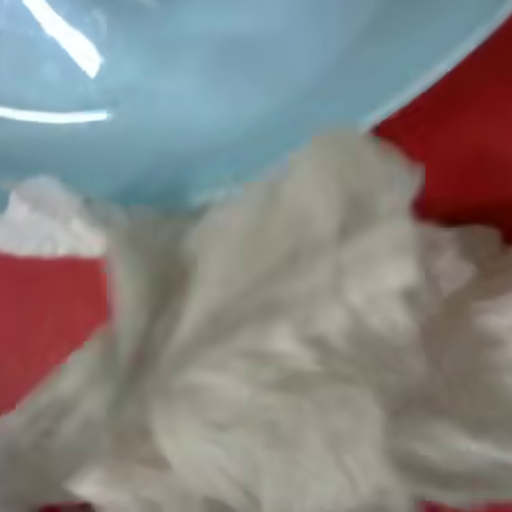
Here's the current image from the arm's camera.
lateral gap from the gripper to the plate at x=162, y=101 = left: 0.02 m
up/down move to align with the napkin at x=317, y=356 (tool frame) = up: 0.03 m
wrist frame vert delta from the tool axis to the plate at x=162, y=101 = up: 0.06 m
